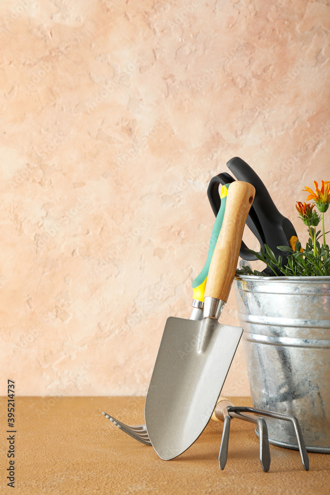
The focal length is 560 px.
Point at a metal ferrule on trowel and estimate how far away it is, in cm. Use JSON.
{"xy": [209, 321], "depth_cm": 57.0}
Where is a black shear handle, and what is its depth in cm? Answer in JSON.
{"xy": [259, 211], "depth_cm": 61.5}
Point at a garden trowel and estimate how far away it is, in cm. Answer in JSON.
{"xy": [198, 345], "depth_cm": 57.5}
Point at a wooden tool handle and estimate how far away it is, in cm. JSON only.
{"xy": [229, 240], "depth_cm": 56.5}
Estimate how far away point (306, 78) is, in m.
0.781
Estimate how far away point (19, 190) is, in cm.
78.5
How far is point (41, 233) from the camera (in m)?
0.785
